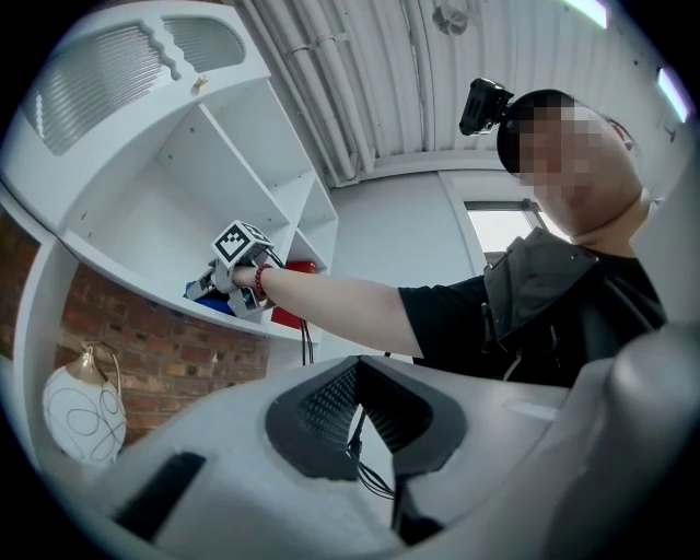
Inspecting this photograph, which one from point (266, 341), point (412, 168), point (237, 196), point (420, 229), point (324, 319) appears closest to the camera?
point (324, 319)

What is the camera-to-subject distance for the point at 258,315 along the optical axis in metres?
0.357

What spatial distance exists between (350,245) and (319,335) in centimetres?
74.5

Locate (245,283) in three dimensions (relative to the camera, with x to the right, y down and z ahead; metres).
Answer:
(-0.193, 0.011, 0.264)

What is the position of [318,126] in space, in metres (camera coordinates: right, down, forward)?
(-0.251, -1.080, 0.922)

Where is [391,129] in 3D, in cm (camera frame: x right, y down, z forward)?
(33.0, -132.6, 117.0)

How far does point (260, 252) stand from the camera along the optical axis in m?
0.293

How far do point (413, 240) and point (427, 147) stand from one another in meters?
1.052

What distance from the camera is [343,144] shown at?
1006 millimetres

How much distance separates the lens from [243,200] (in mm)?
389

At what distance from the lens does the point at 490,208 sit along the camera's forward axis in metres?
1.323

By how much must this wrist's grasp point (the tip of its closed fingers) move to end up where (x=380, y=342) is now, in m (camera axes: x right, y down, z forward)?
(0.028, 0.037, 0.108)

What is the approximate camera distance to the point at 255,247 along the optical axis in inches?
10.45

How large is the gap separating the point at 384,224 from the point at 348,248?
0.328 meters

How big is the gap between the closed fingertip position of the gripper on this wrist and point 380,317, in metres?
0.107

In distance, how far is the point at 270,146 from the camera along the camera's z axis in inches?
19.59

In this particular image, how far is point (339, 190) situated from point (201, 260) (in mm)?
1449

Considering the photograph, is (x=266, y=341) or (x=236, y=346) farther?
(x=266, y=341)

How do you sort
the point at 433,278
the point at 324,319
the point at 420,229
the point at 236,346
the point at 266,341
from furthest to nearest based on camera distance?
the point at 420,229 → the point at 433,278 → the point at 266,341 → the point at 236,346 → the point at 324,319

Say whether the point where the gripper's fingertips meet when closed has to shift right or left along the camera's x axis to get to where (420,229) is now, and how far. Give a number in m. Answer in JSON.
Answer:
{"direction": "right", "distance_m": 0.461}

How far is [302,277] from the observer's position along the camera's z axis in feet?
0.836

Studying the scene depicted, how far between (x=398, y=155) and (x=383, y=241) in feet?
3.183

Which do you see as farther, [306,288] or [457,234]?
[457,234]

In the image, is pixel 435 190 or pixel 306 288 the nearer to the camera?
pixel 306 288

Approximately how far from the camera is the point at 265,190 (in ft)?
1.210

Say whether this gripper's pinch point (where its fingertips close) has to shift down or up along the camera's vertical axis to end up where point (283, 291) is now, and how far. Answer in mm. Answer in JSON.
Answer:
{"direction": "up", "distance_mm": 31}

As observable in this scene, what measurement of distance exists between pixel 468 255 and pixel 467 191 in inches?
35.69
